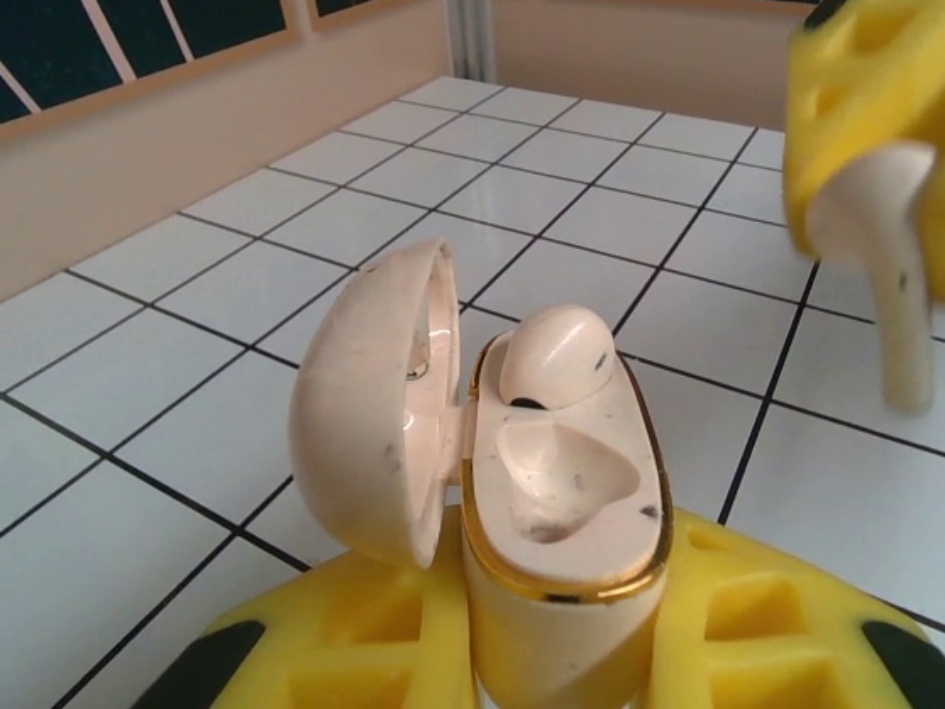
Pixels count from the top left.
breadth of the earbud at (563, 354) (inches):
0.6
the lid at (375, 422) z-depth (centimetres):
5.8
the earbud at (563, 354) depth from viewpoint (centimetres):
8.6
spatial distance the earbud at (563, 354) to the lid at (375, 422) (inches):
1.3
